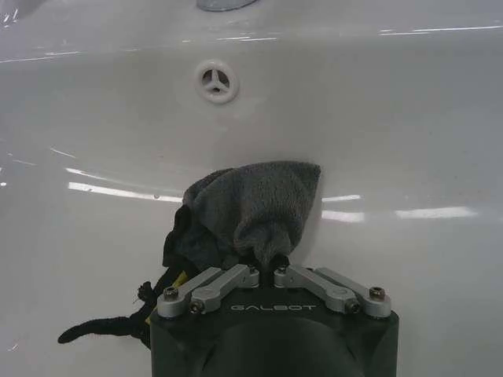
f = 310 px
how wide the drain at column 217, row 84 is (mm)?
About 28mm.
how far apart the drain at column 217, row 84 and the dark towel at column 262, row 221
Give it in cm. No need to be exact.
About 9cm.
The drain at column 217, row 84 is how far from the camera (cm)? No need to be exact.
About 19cm.
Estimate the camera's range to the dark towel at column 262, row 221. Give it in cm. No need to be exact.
About 18cm.
